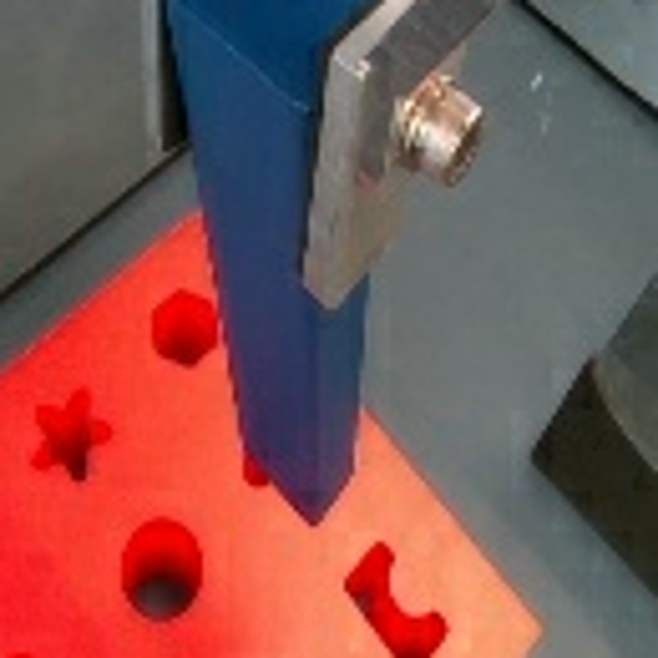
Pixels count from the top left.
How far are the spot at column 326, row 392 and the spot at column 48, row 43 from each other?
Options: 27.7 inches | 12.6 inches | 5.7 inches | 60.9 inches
12.6 inches
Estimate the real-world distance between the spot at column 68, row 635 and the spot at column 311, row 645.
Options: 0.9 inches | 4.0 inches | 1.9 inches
4.0 inches
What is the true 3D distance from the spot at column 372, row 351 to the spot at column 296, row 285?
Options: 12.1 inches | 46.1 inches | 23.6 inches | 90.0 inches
12.1 inches
